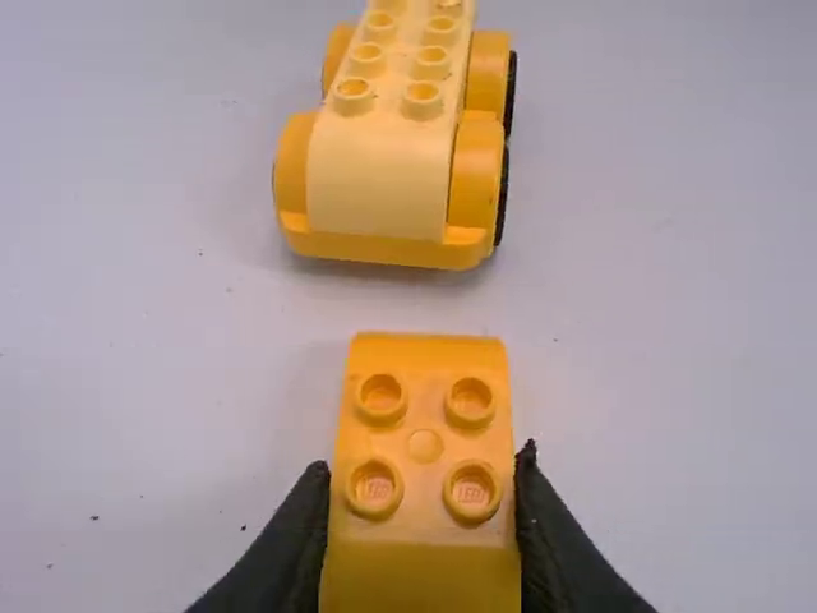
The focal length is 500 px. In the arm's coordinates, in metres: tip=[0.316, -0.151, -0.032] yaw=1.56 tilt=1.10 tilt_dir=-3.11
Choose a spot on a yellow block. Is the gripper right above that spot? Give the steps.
Yellow block: pixel (427, 442)
Where the gripper would land: (421, 492)
Offset right in the picture ≈ 0.002 m
Offset up in the picture ≈ 0.005 m
Picture right, in the arm's axes = (cos(yaw), sin(yaw)) = (cos(1.56), sin(1.56)) = (0.011, 1.000)
Picture up, in the arm's axes = (-sin(yaw), cos(yaw)) = (-1.000, 0.011)
Move = offset right * picture right + offset up * picture up = 0.002 * (0.011, 1.000) + 0.005 * (-1.000, 0.011) = (-0.005, 0.002) m
Goal = tip + move = (0.316, -0.151) + (-0.005, 0.002) = (0.311, -0.149) m
Distance to move = sqrt((-0.005)^2 + 0.002^2) = 0.005 m
Lined up (within 0.02 m)? 0.005 < 0.02, so yes
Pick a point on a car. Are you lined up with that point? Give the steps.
Car: pixel (379, 173)
Where the gripper would land: (421, 492)
Offset right in the picture ≈ -0.007 m
Offset up in the picture ≈ 0.060 m
Picture right, in the arm's axes = (cos(yaw), sin(yaw)) = (cos(1.56), sin(1.56)) = (0.011, 1.000)
Picture up, in the arm's axes = (-sin(yaw), cos(yaw)) = (-1.000, 0.011)
Move = offset right * picture right + offset up * picture up = -0.007 * (0.011, 1.000) + 0.060 * (-1.000, 0.011) = (-0.060, -0.006) m
Goal = tip + move = (0.316, -0.151) + (-0.060, -0.006) = (0.256, -0.157) m
Distance to move = sqrt((-0.060)^2 + (-0.006)^2) = 0.060 m
Lined up (within 0.02 m)? 0.060 >= 0.02, so no
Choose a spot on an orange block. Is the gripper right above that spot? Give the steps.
Orange block: pixel (427, 404)
Where the gripper would land: (421, 492)
Offset right in the picture ≈ 0.003 m
Offset up in the picture ≈ 0.012 m
Picture right, in the arm's axes = (cos(yaw), sin(yaw)) = (cos(1.56), sin(1.56)) = (0.011, 1.000)
Picture up, in the arm's axes = (-sin(yaw), cos(yaw)) = (-1.000, 0.011)
Move = offset right * picture right + offset up * picture up = 0.003 * (0.011, 1.000) + 0.012 * (-1.000, 0.011) = (-0.012, 0.003) m
Goal = tip + move = (0.316, -0.151) + (-0.012, 0.003) = (0.304, -0.148) m
Distance to move = sqrt((-0.012)^2 + 0.003^2) = 0.012 m
Lined up (within 0.02 m)? 0.012 < 0.02, so yes
